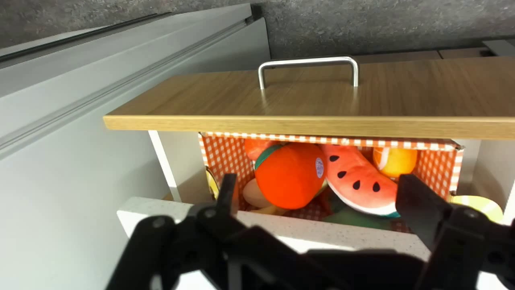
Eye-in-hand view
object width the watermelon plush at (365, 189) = 5.1 centimetres
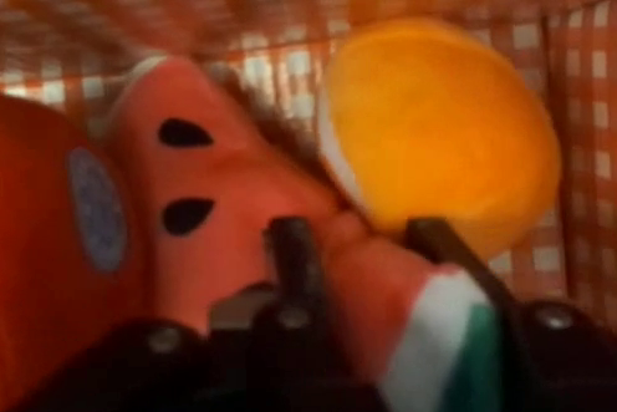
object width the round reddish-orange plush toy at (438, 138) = 5.2 centimetres
